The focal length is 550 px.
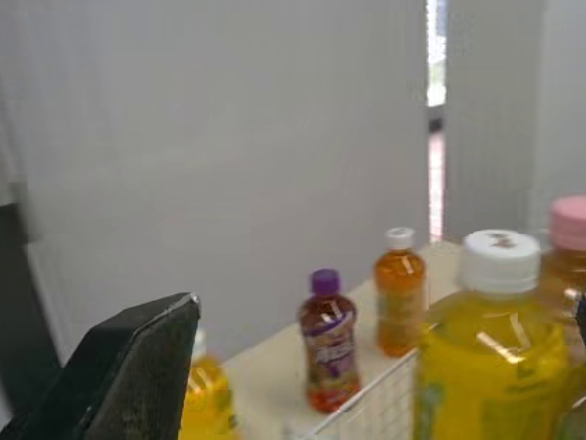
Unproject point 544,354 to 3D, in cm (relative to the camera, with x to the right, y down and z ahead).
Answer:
(10.1, 5.4, 20.8)

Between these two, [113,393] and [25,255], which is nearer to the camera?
[113,393]

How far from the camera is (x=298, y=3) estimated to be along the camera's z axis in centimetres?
80.5

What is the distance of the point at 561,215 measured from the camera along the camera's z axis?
24.7 centimetres

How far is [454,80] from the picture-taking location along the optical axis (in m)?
1.04

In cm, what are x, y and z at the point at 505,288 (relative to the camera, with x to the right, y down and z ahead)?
(8.4, 2.7, 20.8)

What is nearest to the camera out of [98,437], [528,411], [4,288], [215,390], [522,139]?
[98,437]

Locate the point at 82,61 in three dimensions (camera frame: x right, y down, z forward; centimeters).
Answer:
(-23.3, -17.5, 64.6)

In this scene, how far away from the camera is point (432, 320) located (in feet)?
0.77

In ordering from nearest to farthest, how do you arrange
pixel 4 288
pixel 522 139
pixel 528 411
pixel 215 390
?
1. pixel 528 411
2. pixel 215 390
3. pixel 4 288
4. pixel 522 139

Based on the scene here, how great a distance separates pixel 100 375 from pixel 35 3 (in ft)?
2.08

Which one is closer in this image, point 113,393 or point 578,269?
point 113,393

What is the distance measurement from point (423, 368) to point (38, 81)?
553mm

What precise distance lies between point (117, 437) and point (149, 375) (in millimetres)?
12

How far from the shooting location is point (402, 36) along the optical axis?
93.5 centimetres

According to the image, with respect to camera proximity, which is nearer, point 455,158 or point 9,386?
point 9,386

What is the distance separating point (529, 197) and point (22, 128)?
0.80 metres

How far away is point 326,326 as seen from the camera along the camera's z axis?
0.54 m

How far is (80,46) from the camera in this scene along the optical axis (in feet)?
2.10

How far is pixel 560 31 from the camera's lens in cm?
88.6

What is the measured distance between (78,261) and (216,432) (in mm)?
326

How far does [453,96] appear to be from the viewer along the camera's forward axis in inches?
41.42

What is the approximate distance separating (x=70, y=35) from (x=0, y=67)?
0.08 m
